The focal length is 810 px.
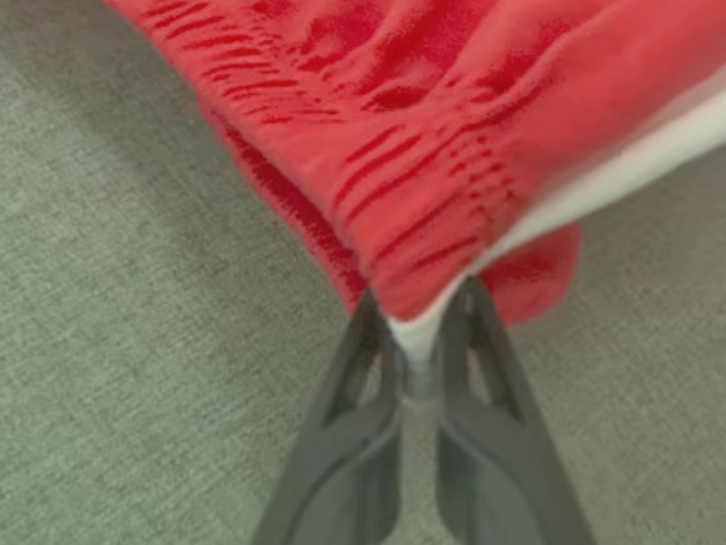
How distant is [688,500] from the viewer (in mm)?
176

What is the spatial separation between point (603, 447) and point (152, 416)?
3.75 inches

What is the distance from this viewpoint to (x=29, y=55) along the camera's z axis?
203 mm

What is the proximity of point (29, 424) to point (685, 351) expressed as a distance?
144 millimetres

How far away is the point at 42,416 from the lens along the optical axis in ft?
0.513

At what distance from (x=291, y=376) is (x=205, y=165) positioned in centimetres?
5.7

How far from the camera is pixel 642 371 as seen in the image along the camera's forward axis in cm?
18.2

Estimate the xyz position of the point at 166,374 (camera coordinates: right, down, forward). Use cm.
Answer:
(-3.9, 2.1, 16.3)

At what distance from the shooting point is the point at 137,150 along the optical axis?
0.191 m

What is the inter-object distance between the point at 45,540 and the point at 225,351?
0.157ft

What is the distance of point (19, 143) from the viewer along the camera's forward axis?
0.188 meters

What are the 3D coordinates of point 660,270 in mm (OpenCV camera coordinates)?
(73, -1, 195)

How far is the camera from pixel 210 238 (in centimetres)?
18.1

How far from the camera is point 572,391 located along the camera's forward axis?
0.575ft

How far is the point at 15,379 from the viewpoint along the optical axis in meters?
0.159

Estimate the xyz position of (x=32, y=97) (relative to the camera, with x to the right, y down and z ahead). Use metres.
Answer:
(-0.079, -0.042, 0.196)
